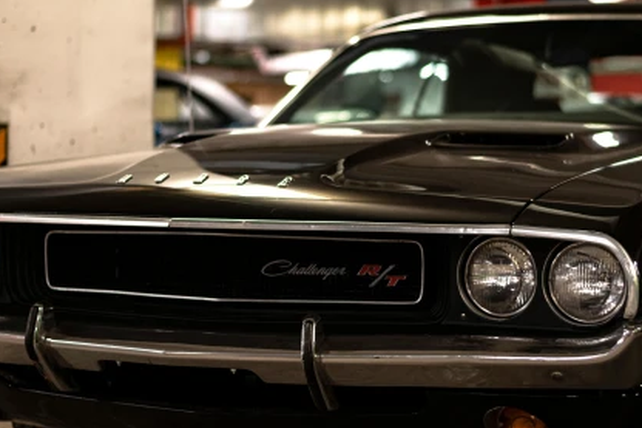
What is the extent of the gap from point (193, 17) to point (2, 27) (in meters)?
24.5

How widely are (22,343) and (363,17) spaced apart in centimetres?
2601

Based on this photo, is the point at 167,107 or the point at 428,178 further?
the point at 167,107

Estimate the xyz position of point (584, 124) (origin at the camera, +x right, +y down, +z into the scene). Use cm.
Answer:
(67, -23, 411)

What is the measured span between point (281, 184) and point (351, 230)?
29 centimetres

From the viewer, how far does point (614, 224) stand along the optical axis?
9.43 ft

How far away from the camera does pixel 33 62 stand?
5.71 m

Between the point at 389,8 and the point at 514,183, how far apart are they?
26051mm

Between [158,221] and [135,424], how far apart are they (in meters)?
0.42

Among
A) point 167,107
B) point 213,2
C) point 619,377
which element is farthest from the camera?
point 213,2

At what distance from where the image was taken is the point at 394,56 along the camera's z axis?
15.9 ft

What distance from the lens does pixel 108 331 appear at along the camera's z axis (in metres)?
3.16

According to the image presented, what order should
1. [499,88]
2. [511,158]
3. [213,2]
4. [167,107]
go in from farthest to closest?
[213,2]
[167,107]
[499,88]
[511,158]

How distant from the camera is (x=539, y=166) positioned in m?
3.30

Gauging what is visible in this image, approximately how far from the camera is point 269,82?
1507 inches

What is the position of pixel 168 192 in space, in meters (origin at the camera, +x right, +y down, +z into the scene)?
(-0.30, -0.04, 3.25)

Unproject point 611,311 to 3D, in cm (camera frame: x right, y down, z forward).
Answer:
(52, 17, 287)

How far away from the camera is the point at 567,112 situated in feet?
14.5

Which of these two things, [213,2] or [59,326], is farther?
[213,2]

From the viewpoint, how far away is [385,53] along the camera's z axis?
16.0 feet

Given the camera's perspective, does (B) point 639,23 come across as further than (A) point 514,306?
Yes

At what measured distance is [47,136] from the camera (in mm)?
5747

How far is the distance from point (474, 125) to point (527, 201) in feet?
3.66
